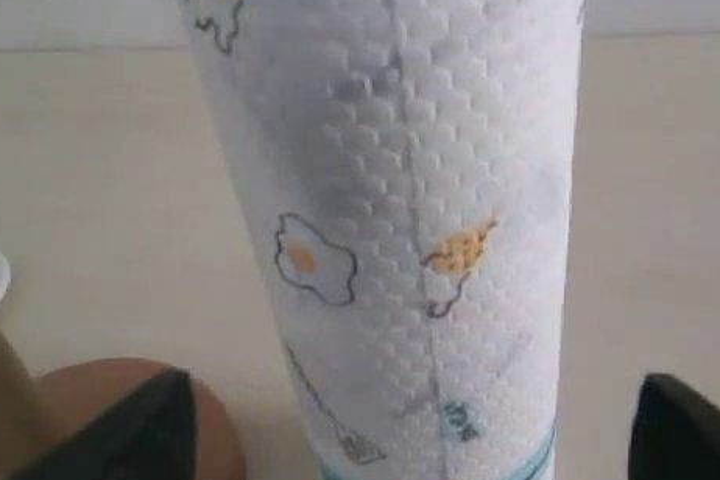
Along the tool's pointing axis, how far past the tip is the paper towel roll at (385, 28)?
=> about 0.025 m
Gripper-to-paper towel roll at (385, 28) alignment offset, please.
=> left 0.005 m / up 0.058 m
